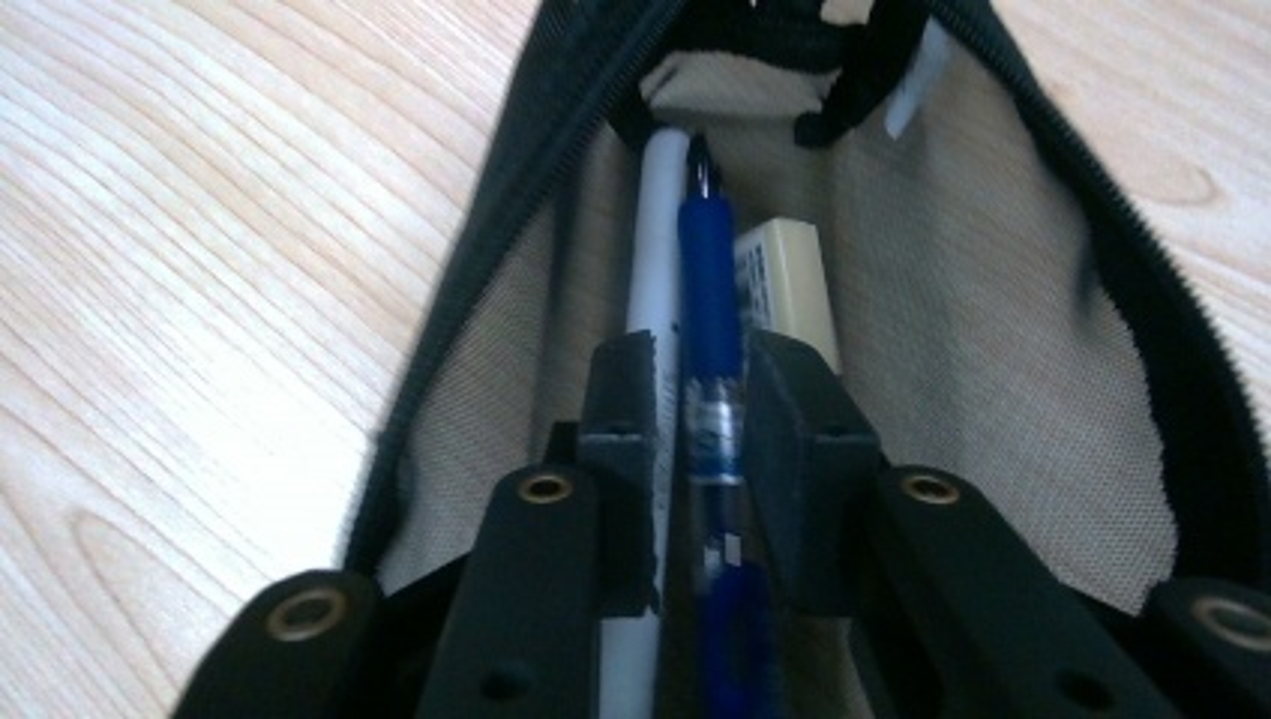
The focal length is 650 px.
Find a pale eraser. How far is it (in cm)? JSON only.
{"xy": [786, 283], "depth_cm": 11.1}
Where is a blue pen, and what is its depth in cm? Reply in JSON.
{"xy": [711, 301], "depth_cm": 11.6}
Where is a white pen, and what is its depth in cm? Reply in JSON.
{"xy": [651, 211], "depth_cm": 13.3}
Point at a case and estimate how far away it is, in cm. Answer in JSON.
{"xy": [972, 301], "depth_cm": 14.9}
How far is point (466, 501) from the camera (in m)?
0.131
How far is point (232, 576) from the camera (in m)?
0.140
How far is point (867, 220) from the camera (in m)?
0.155
